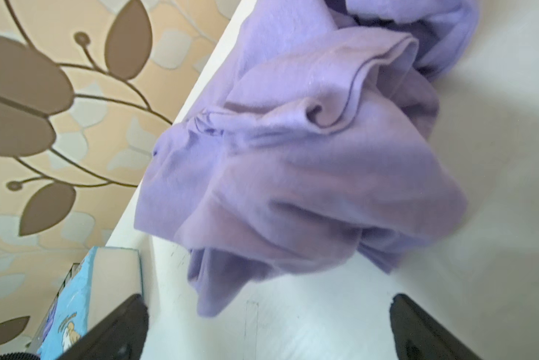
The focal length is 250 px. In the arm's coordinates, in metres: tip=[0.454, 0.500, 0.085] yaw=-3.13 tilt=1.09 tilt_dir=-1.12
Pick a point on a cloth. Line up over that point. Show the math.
Cloth: at (298, 173)
Where the gripper would land: (338, 304)
Offset right in the picture ≈ 0.024 m (measured in the arm's xy plane; from this camera angle, the point appears left of the landing spot)
Offset up in the picture ≈ 0.044 m
Picture right, in the arm's axes = (cos(yaw), sin(yaw)) = (cos(-3.13), sin(-3.13)) = (-1.000, -0.012)
Picture up, in the arm's axes = (-sin(yaw), cos(yaw)) = (0.012, -1.000)
Move = offset right × picture right + offset up × picture up = 0.024 × (-1.000, -0.012) + 0.044 × (0.012, -1.000) = (-0.023, -0.044) m
Goal = tip + move = (0.454, 0.500) + (-0.023, -0.044) = (0.431, 0.456) m
Length of the move = √((-0.023)² + (-0.044)²) = 0.050 m
Lined up before the move (within 0.02 m)? 0.050 ≥ 0.02, so no
